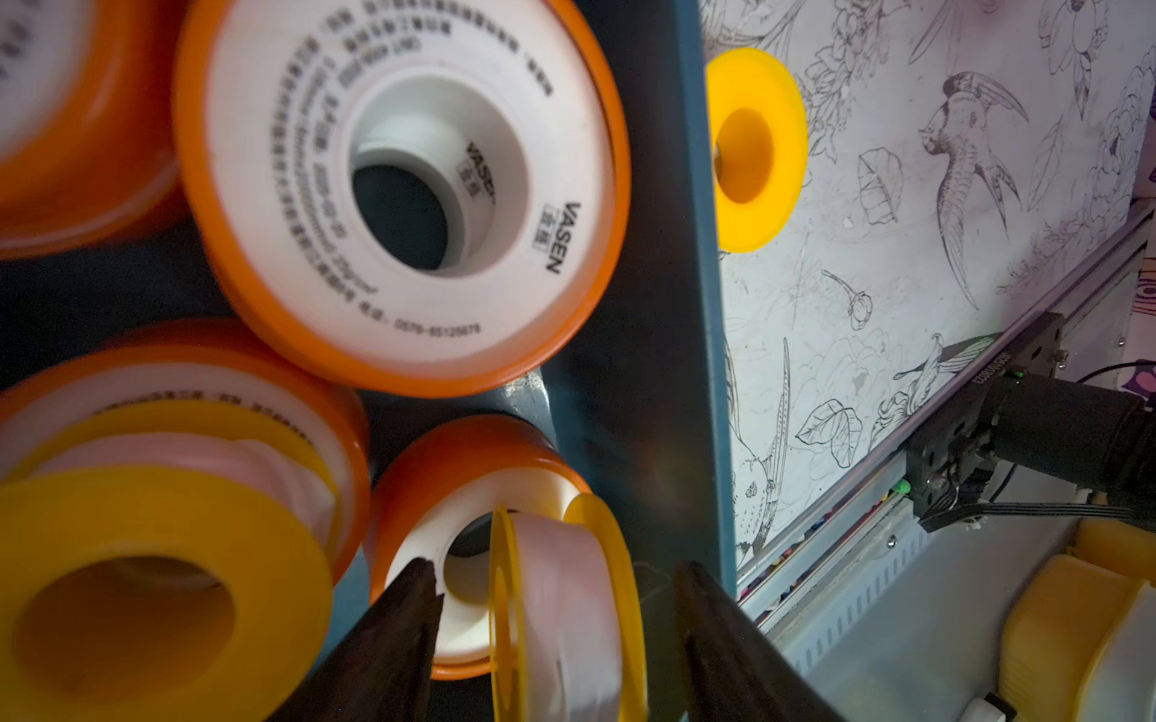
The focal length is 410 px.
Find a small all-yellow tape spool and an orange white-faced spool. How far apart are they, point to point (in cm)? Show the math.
Small all-yellow tape spool: at (114, 648), depth ≈ 7.4 cm
Orange white-faced spool: at (467, 96), depth ≈ 7.1 cm
Gap across the image ≈ 11.3 cm
Depth gap = 7.4 − 7.1 = 0.3 cm
Total distance = √(gap across the image² + depth gap²) = √(11.3² + 0.3²) = 11.3 cm
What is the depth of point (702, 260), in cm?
8.0
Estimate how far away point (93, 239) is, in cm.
7.2
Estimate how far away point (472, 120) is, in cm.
7.5
